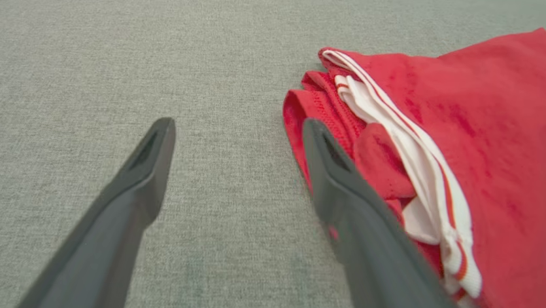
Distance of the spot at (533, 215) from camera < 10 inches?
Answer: Yes
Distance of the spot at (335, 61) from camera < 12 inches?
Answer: Yes
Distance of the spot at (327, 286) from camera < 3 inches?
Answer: No
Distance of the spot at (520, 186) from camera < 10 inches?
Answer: Yes
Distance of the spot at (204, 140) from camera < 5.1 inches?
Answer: No
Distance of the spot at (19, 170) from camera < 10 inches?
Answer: Yes
